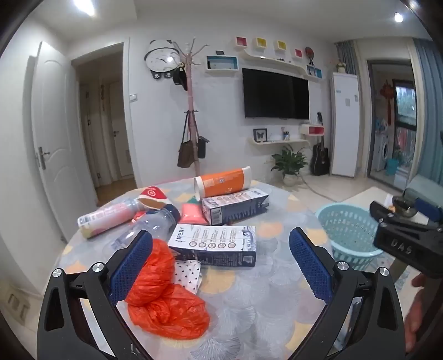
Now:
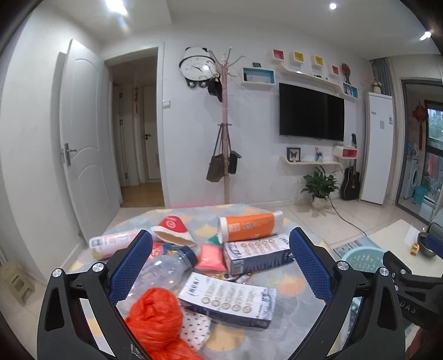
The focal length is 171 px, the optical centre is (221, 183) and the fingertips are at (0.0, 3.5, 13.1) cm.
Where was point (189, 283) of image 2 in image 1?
[176, 232]
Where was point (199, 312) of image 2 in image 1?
[188, 259]
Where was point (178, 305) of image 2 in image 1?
[168, 248]
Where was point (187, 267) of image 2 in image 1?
[172, 224]
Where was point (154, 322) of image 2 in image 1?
[148, 266]
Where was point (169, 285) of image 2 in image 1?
[158, 237]
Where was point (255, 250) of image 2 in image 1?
[230, 201]
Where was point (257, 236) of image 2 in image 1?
[231, 191]
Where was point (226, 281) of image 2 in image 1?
[208, 226]
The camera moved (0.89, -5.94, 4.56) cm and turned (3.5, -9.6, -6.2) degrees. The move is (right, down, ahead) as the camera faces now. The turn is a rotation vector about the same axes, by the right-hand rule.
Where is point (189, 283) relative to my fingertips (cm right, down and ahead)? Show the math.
Same point in image 1: (176, 232)
Lens distortion: too large to triangulate
Depth by eye ≈ 22.1 cm
Right of the camera ≈ -4.8 cm
Down from the camera ≈ 14.9 cm
From the fingertips = (right, down, depth) − fingertips = (-4.8, 14.9, 22.1) − (0.0, 3.5, 13.1) = (-4.8, 11.4, 9.0) cm
Is that point where the fingertips would close? no
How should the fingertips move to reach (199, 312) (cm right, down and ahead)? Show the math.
Same point in image 1: (188, 259)
Lens distortion: too large to triangulate
Depth by eye ≈ 19.4 cm
Right of the camera ≈ -3.2 cm
Down from the camera ≈ 18.8 cm
From the fingertips = (right, down, depth) − fingertips = (-3.2, 18.8, 19.4) − (0.0, 3.5, 13.1) = (-3.2, 15.3, 6.3) cm
Is that point where the fingertips would close? no
